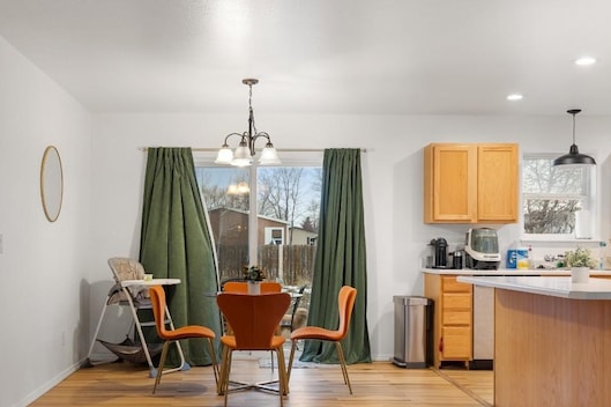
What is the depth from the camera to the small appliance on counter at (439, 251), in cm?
628.9
